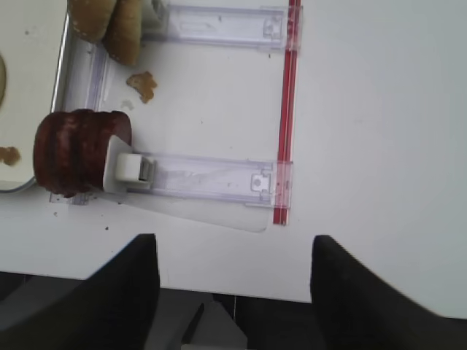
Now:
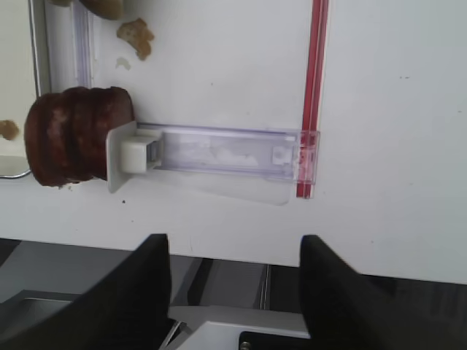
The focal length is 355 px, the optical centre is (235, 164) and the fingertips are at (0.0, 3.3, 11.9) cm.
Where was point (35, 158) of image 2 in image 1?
[40, 156]
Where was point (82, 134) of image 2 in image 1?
[86, 140]
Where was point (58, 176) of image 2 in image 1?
[55, 181]
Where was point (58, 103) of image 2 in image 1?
[70, 114]
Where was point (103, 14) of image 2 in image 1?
[118, 57]
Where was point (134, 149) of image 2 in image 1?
[130, 158]
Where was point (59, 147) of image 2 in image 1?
[64, 148]
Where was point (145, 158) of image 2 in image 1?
[139, 166]
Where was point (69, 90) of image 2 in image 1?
[79, 109]
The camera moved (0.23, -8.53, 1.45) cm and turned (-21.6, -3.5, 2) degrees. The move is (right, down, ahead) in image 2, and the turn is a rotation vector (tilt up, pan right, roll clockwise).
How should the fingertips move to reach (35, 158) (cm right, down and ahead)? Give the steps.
In image 1: (40, 156)
Lens distortion: small
Corrected for the turn = (40, 156) rotated by (21.6, 3.5, -2) degrees = (51, 24)
Parallax in y = 24 − 158 = -134 px
Pixels from centre = 24 − 164 = -140 px
Depth = (focal length × move down − pixels from centre × move ahead) ÷ parallax = (355 × (-8.53) − (-140) × 1.45) ÷ (-134) = (-3028.15 − (-203)) ÷ (-134) = -2825.15 ÷ (-134) = 21.1 cm
Right of the camera = (x − centre x) × depth ÷ focal length = (35 − 235) × 21.1 ÷ 355 = -11.9 cm
Down from the camera = (y − centre y) × depth ÷ focal length = (158 − 164) × 21.1 ÷ 355 = -0.4 cm
From the fingertips = (right, down, depth) − fingertips = (-11.9, -0.4, 21.1) − (0.0, 3.3, 11.9) = (-11.9, -3.7, 9.2) cm
Between the fingers? no
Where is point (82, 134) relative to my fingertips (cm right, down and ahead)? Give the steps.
In image 1: (86, 140)
Lens distortion: small
Corrected for the turn = (86, 140) rotated by (21.6, 3.5, -2) degrees = (94, 3)
Parallax in y = 3 − 134 = -131 px
Pixels from centre = 3 − 164 = -161 px
Depth = (focal length × move down − pixels from centre × move ahead) ÷ parallax = (355 × (-8.53) − (-161) × 1.45) ÷ (-131) = (-3028.15 − (-233.45)) ÷ (-131) = -2794.7 ÷ (-131) = 21.3 cm
Right of the camera = (x − centre x) × depth ÷ focal length = (82 − 235) × 21.3 ÷ 355 = -9.2 cm
Down from the camera = (y − centre y) × depth ÷ focal length = (134 − 164) × 21.3 ÷ 355 = -1.8 cm
From the fingertips = (right, down, depth) − fingertips = (-9.2, -1.8, 21.3) − (0.0, 3.3, 11.9) = (-9.2, -5.1, 9.4) cm
Between the fingers? no
